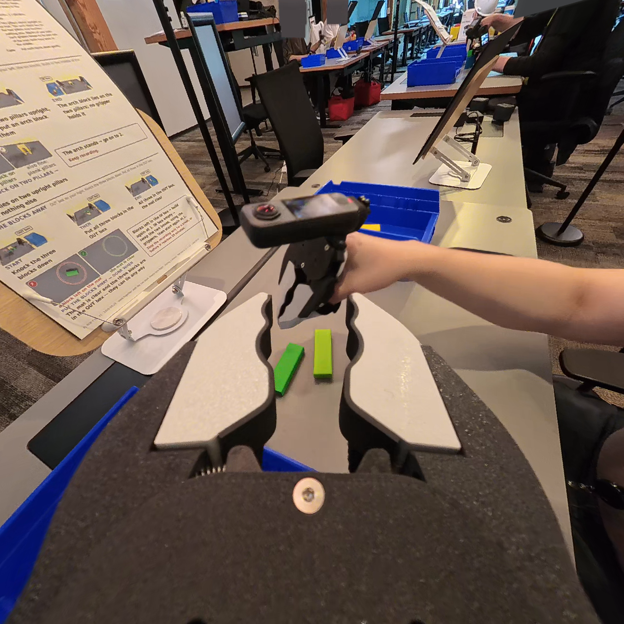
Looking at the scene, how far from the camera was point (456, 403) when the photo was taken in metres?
0.072

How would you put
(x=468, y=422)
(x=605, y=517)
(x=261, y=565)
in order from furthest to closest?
1. (x=605, y=517)
2. (x=468, y=422)
3. (x=261, y=565)

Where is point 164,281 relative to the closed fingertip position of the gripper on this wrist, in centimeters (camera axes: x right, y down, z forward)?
(-23.0, -4.0, 26.5)

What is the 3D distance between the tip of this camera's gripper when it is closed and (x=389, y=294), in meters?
0.429

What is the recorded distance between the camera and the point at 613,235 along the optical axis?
1635mm

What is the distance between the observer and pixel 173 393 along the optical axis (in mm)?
74

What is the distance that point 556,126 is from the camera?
1526 mm

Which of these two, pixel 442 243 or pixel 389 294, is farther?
pixel 442 243

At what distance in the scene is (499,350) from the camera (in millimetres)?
430

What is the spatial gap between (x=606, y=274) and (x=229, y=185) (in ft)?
10.356

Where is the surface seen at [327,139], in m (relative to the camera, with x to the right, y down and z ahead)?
(0.219, -2.454, 3.719)

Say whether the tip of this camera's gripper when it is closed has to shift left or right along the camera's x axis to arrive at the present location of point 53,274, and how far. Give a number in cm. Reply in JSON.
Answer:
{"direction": "left", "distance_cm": 31.9}

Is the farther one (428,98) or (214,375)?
(428,98)

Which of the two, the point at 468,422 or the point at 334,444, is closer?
the point at 468,422

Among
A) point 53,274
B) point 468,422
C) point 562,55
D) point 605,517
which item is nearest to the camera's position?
point 468,422

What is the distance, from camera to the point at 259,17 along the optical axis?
87.91 inches

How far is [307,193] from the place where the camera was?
0.922 meters

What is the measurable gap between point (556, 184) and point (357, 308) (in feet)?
8.592

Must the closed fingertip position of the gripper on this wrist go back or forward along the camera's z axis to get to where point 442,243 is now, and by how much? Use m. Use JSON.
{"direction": "forward", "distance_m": 0.497}

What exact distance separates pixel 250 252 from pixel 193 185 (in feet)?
0.795

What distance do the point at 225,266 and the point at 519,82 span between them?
1.878 meters

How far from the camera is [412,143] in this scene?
48.07 inches

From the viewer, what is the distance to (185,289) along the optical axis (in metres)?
0.614

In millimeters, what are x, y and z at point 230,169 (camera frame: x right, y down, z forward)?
(-791, -1383, 2535)

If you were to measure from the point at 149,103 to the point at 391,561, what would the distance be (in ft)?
3.884

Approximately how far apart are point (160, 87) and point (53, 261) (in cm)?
561.5

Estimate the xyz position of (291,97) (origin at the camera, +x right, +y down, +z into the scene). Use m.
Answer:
(-0.105, -1.116, 1.359)
